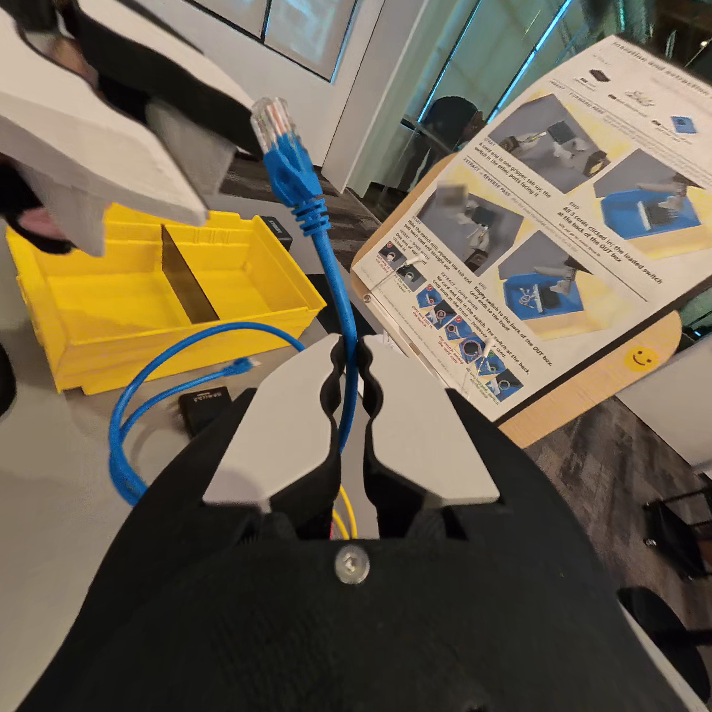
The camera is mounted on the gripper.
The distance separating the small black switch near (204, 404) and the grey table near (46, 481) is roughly 13.7cm.
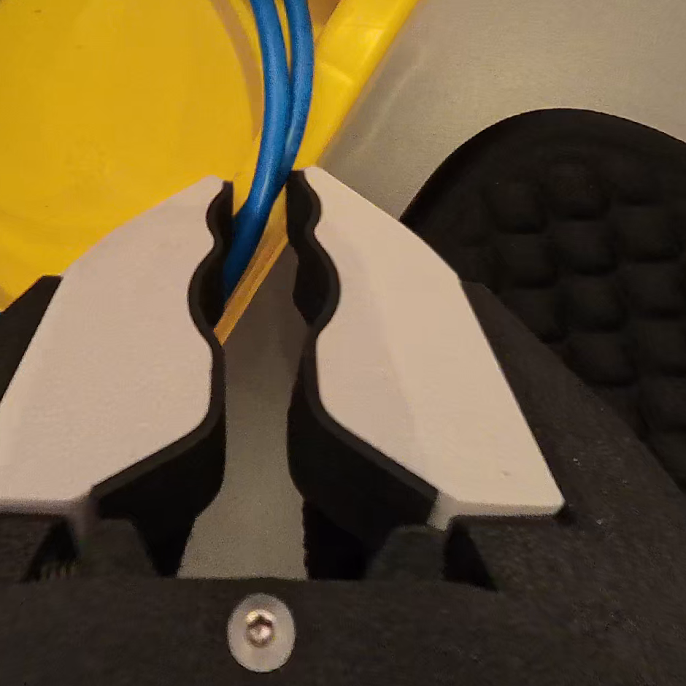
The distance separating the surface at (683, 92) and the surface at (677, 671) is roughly 17.1cm.
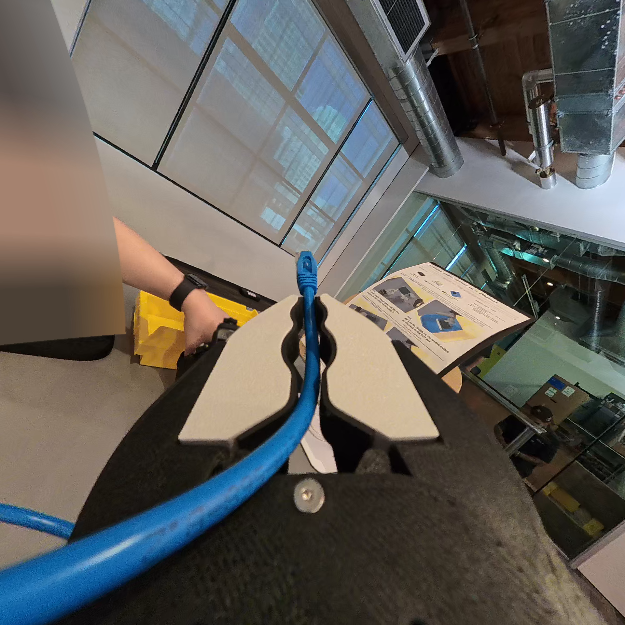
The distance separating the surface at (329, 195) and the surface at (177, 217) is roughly 187.7cm.
